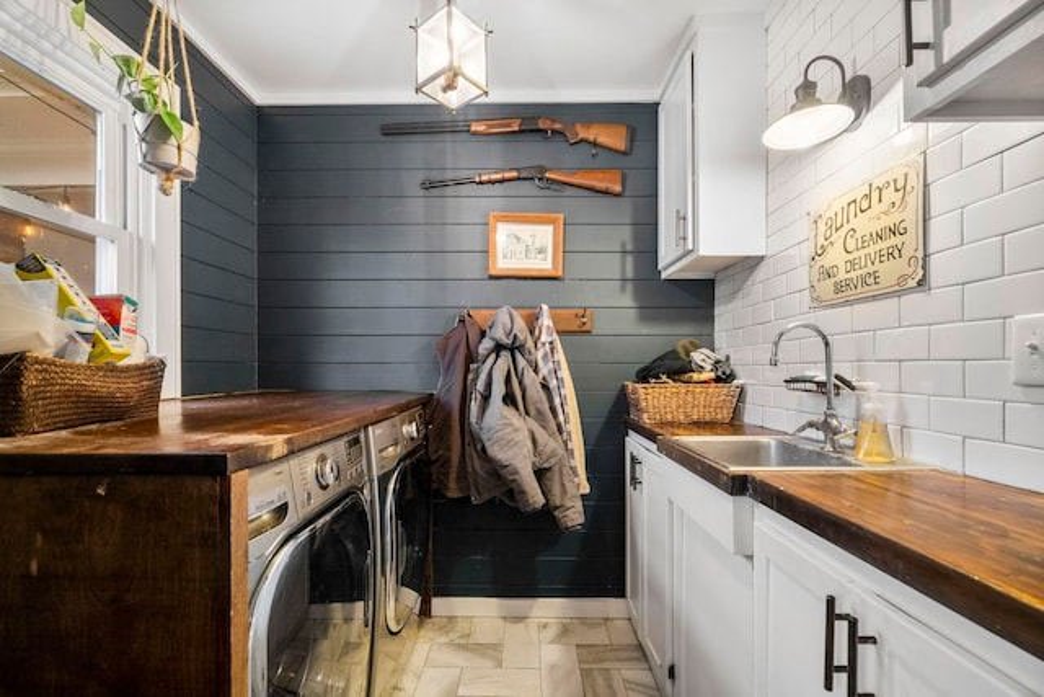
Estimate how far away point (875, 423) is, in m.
1.110
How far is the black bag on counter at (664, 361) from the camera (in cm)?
197.1
